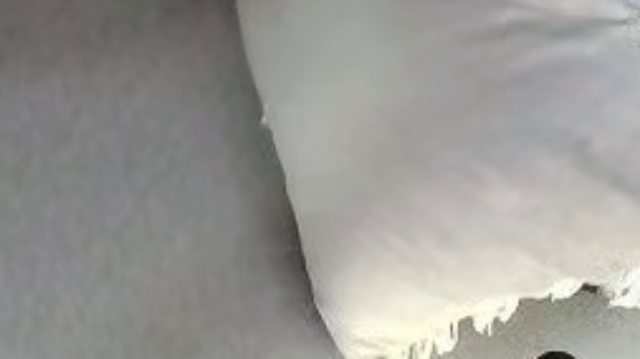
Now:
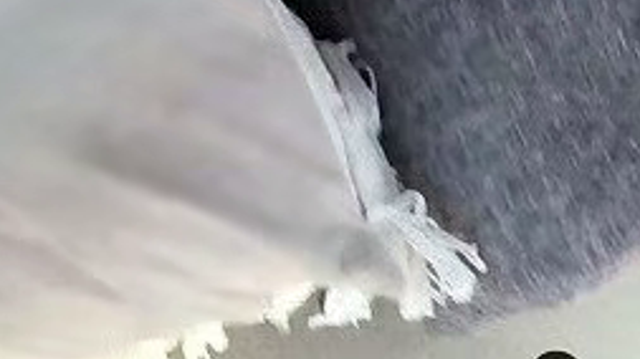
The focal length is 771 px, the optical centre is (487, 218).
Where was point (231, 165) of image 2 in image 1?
out of view
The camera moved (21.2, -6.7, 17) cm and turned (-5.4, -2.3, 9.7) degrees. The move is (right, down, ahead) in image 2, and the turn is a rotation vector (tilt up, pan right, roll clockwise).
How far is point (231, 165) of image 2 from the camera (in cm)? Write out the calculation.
In image 1: out of view, so can't triangulate
Depth by eye: about 29.7 cm
